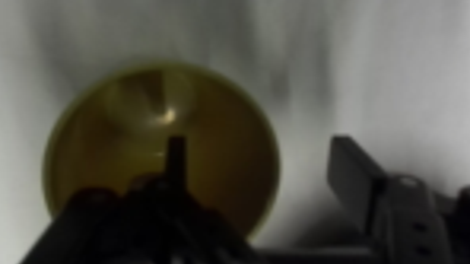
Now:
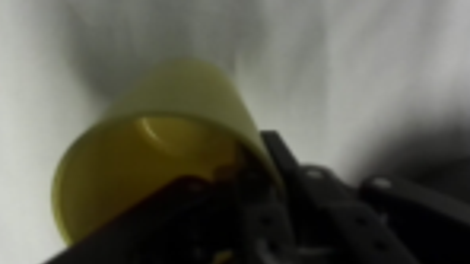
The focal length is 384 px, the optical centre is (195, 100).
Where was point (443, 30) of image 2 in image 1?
[341, 98]
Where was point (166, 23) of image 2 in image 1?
[59, 104]
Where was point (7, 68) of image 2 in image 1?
out of view
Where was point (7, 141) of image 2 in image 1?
out of view
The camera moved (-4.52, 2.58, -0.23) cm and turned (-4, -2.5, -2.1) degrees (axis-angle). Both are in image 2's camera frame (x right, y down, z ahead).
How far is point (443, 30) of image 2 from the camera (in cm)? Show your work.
Same point in image 1: (341, 98)
Lens distortion: small
With the camera's turn undone = (341, 98) rotated by (4, 2.5, 2.1) degrees = (361, 77)
Shift in x = 361 - 443 = -82 px
Pixels from centre = 361 - 195 = 166 px
Depth = (focal length * move right - pixels from centre * move ahead) / shift = (384 * (-4.52) - 166 * (-0.23)) / (-82) = (-1735.68 - (-38.18)) / (-82) = -1697.5 / (-82) = 20.7 cm
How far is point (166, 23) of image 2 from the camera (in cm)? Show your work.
Same point in image 1: (59, 104)
Lens distortion: small
With the camera's turn undone = (59, 104) rotated by (4, 2.5, 2.1) degrees = (78, 73)
Shift in x = 78 - 166 = -88 px
Pixels from centre = 78 - 195 = -117 px
Depth = (focal length * move right - pixels from centre * move ahead) / shift = (384 * (-4.52) - (-117) * (-0.23)) / (-88) = (-1735.68 - 26.91) / (-88) = -1762.59 / (-88) = 20.0 cm
